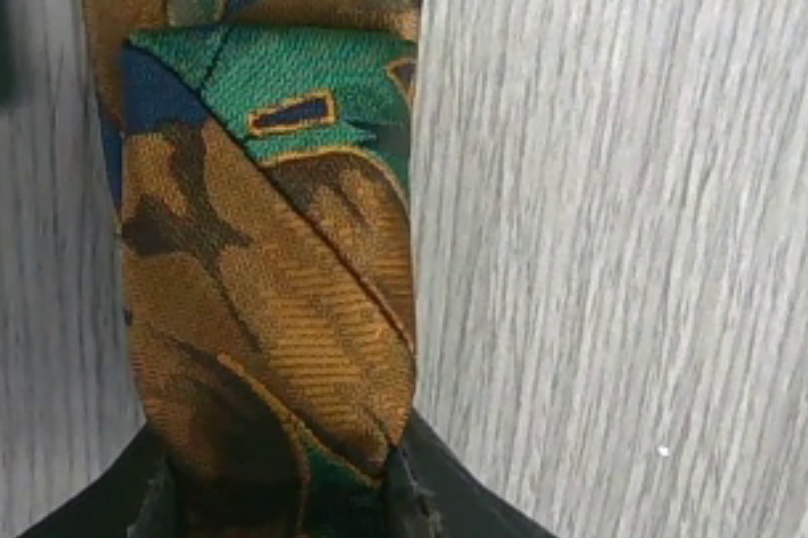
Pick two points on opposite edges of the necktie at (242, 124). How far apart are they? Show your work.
True size ~ 3.6 cm
Opposite edges: (101, 124), (409, 124)
Size in the image = 409 - 101 = 308 px
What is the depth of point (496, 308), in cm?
15.1
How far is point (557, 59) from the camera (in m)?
0.138
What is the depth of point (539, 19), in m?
0.135
